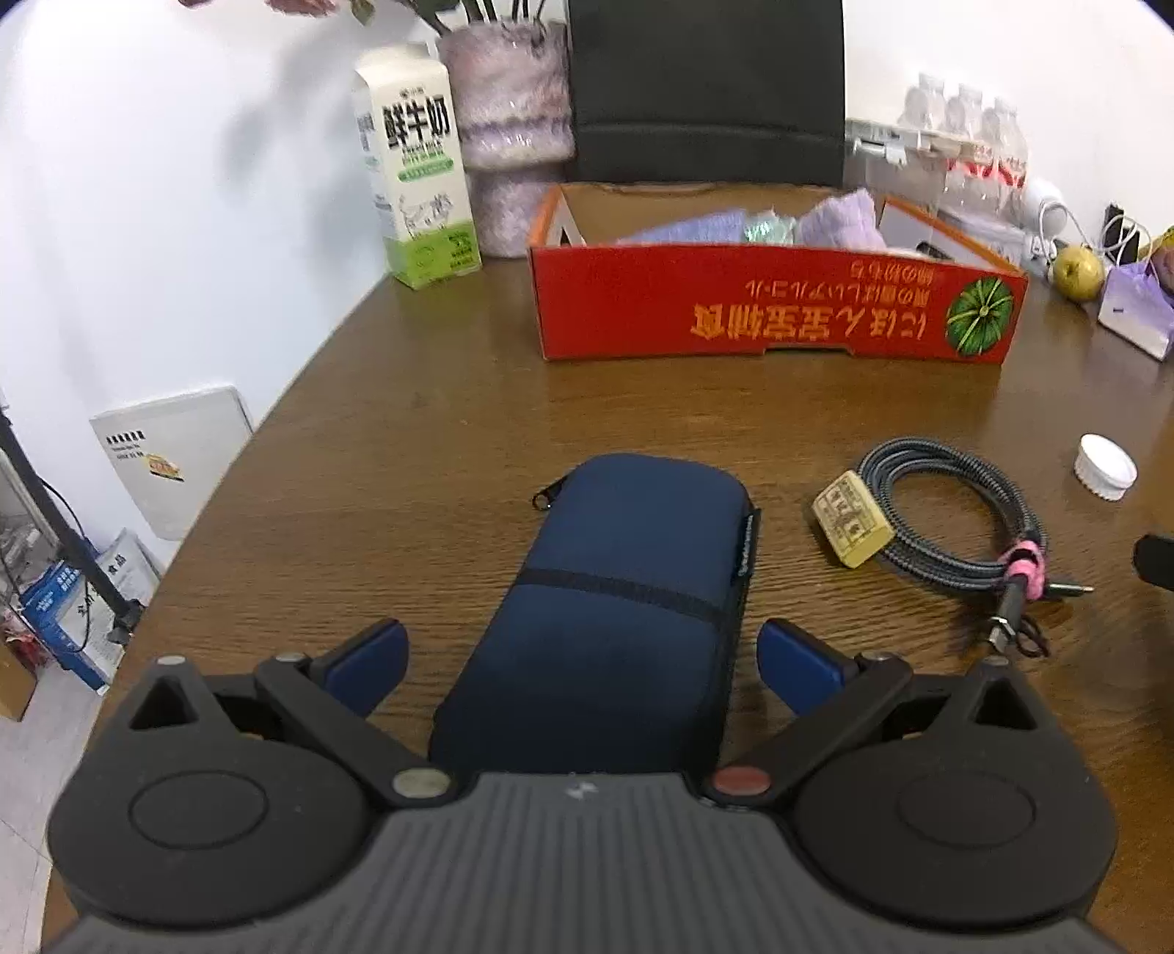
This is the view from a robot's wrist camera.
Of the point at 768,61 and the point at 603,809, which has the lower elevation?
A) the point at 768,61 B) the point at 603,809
B) the point at 603,809

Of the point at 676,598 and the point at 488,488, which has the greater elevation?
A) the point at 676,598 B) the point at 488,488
A) the point at 676,598

